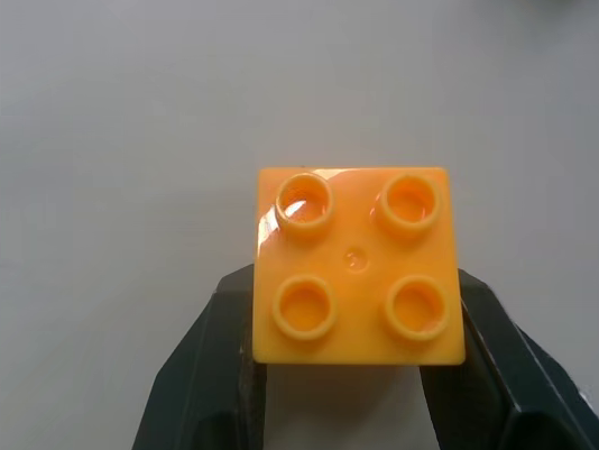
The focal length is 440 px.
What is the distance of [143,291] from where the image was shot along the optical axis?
9.8cm

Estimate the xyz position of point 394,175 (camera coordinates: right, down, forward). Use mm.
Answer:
(16, -8, 76)

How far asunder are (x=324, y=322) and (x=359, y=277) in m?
0.010

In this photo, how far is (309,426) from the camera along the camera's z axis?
0.085 meters

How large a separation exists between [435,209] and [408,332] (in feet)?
0.068

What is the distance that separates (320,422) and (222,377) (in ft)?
0.103

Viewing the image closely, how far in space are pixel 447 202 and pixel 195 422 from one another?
0.053 m

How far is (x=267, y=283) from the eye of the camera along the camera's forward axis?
73 millimetres

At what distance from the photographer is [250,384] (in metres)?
0.067

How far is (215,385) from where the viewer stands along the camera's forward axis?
62 millimetres

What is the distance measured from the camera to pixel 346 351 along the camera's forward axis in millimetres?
69

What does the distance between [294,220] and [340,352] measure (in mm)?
23

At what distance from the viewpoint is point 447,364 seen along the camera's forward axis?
69 millimetres

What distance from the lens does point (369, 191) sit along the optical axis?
0.078 metres

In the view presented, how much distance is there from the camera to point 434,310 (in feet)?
0.232

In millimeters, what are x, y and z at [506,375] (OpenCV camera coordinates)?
(30, 22, 63)

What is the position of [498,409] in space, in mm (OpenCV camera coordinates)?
(28, 26, 62)
